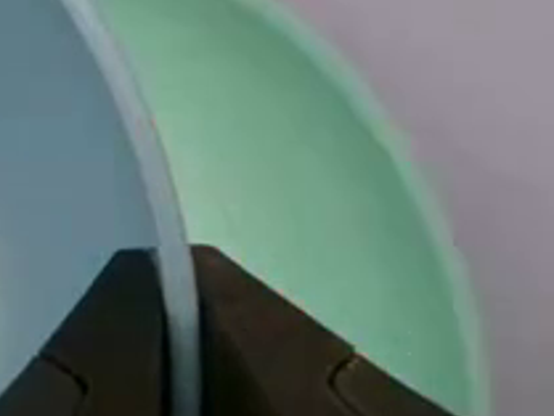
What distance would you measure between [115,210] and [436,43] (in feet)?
0.500

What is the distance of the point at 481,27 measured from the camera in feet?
0.796

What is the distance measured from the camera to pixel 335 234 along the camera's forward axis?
23.2 centimetres

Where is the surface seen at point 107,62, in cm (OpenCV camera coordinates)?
(-1.8, -1.5, 8.8)

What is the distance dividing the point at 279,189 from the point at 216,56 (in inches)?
1.62

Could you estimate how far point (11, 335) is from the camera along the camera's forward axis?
0.123 m

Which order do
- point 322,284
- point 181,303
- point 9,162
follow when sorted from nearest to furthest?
point 181,303 → point 9,162 → point 322,284

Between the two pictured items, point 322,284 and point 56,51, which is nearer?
point 56,51

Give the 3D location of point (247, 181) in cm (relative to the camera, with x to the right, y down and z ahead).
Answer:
(-0.9, -0.7, 23.4)

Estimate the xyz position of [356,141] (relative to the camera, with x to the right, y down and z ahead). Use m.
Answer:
(0.020, -0.018, 0.235)

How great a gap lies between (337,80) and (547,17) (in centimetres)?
5.9

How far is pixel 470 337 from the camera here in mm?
225

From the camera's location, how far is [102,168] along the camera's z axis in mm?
109

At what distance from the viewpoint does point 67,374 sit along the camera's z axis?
0.070m

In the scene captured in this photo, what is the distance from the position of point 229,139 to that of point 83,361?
16.7 cm

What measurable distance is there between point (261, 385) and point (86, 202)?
2.00 inches

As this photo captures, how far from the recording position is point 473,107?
239 millimetres

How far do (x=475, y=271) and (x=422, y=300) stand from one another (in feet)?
0.051

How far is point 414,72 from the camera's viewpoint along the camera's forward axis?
24.0 centimetres

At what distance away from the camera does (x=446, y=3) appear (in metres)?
0.244

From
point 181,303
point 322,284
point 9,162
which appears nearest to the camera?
point 181,303

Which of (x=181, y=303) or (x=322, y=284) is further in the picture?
(x=322, y=284)
